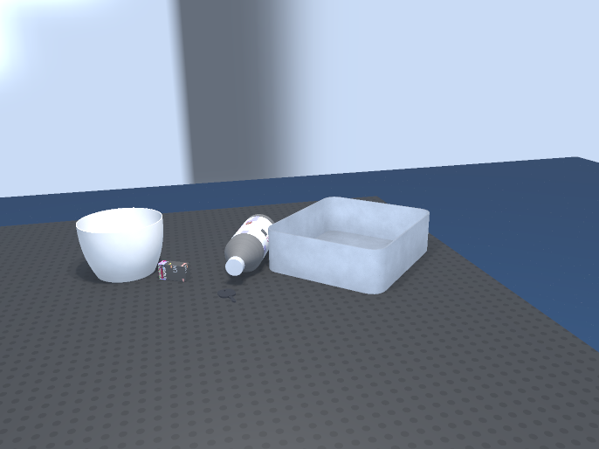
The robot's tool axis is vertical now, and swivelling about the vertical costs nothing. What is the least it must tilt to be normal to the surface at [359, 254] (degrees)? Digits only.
90
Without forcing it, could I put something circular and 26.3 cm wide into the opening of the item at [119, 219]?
no
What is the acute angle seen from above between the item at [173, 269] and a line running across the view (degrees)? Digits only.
15
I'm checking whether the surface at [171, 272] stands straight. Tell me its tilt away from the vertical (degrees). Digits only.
0
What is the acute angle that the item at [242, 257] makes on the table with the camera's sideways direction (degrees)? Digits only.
81
